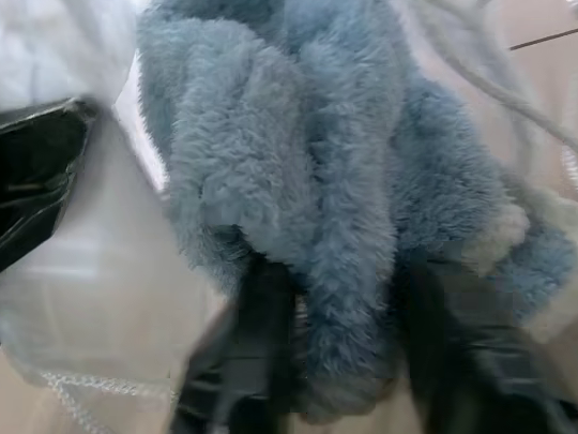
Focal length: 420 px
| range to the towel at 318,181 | 0.075 m |
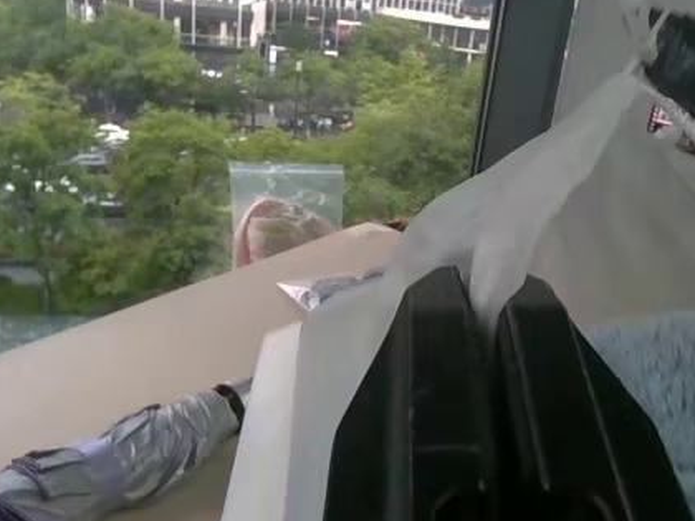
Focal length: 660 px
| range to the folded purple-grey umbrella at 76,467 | 0.367 m |
